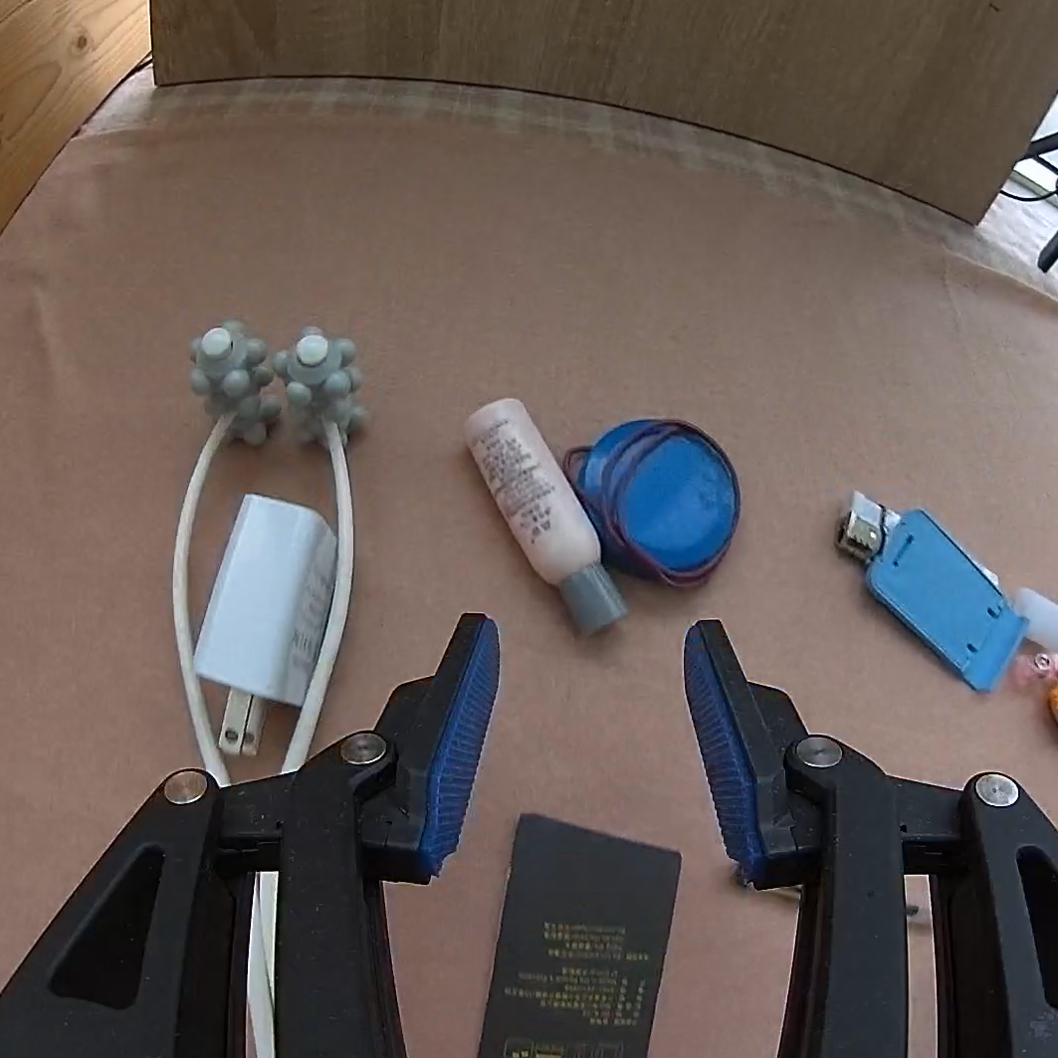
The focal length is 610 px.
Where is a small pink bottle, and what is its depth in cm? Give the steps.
Location: (533, 510)
Edge pixels: (484, 407), (606, 626)
Apparent size = √((606 − 484)² + (626 − 407)²) = 251 px
True size ≈ 7.2 cm
Distance from the camera = focal length × true size / apparent size = 610 × 7.2 / 251 = 17.5 cm
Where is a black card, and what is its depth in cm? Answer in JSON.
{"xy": [577, 952], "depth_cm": 13.4}
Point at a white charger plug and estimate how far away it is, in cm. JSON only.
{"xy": [265, 599], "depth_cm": 12.8}
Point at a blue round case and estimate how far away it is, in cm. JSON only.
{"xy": [669, 502], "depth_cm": 18.3}
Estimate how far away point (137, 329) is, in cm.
18.3
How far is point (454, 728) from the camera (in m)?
0.090
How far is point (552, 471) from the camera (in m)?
0.176
